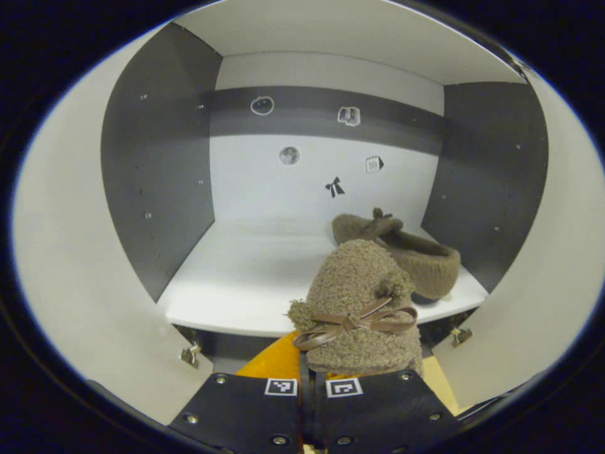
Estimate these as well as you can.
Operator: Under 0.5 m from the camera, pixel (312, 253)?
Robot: Yes.
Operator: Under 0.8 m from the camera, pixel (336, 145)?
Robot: Yes.
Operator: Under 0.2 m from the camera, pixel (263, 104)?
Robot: No.
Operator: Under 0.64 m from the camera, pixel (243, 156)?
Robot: Yes.
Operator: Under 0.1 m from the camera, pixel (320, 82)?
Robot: No.
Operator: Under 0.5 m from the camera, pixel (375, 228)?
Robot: Yes.
